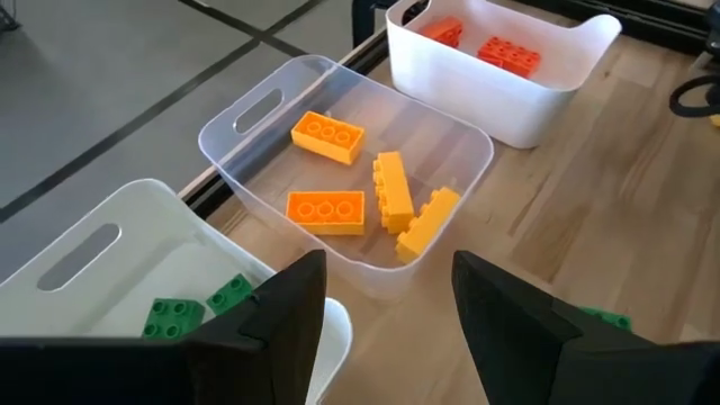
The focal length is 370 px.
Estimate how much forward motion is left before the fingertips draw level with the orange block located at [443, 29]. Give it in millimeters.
approximately 373 mm
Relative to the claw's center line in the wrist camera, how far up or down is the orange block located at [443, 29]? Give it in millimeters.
up 104 mm
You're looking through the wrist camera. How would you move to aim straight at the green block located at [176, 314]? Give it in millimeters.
left 146 mm, then down 109 mm
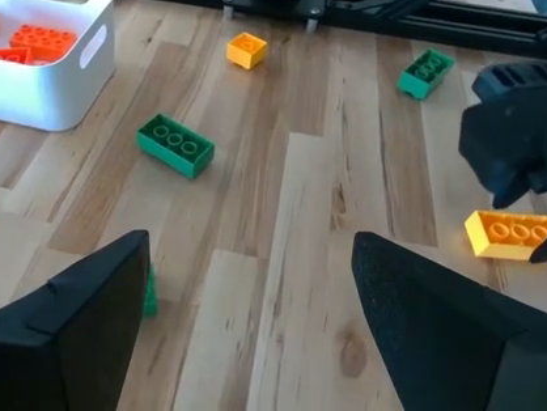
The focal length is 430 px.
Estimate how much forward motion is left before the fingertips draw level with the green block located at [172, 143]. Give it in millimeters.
approximately 260 mm
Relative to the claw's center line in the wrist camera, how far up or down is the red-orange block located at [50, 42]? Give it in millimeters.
up 39 mm
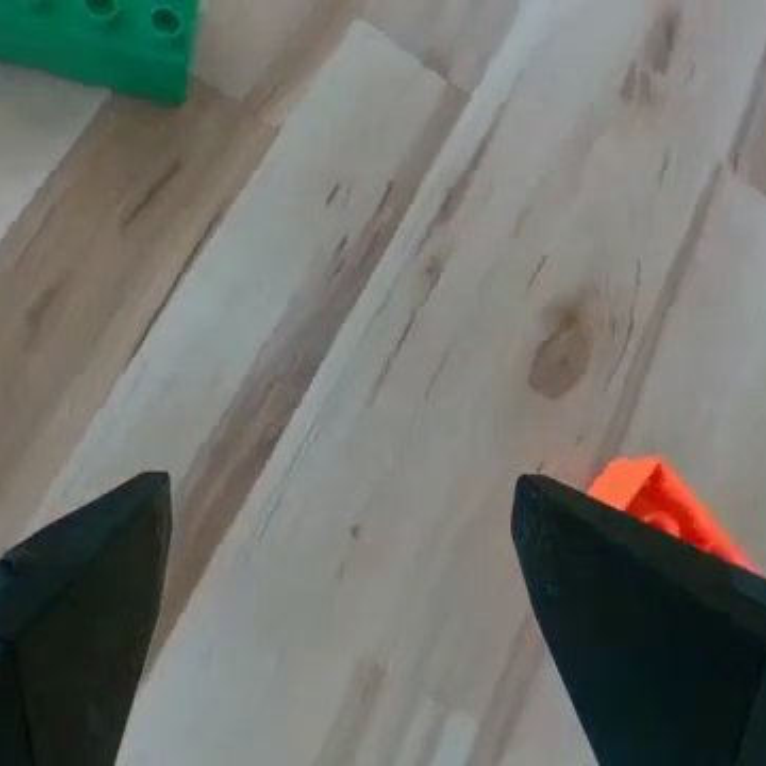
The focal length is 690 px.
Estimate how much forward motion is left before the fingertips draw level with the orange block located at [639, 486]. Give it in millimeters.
approximately 69 mm
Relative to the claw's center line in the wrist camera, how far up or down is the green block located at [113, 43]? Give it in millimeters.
up 78 mm
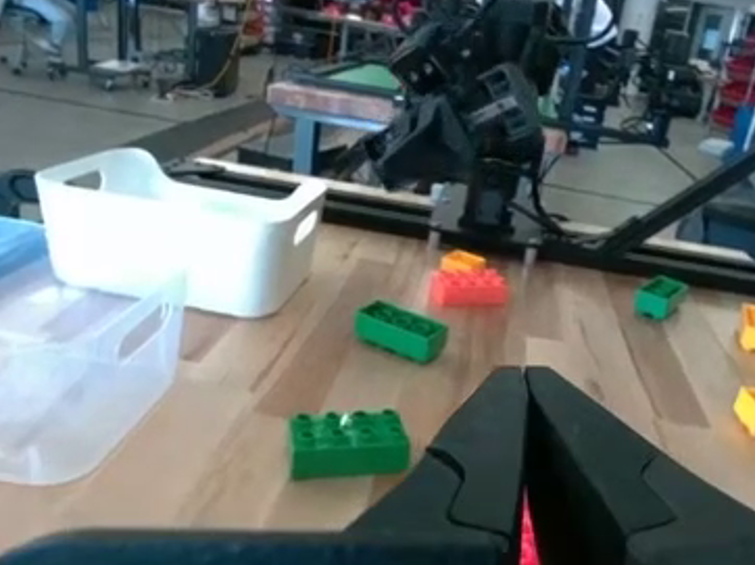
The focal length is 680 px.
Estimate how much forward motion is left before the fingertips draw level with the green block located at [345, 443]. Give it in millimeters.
approximately 216 mm
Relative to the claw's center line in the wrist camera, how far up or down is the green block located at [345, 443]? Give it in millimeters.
down 149 mm
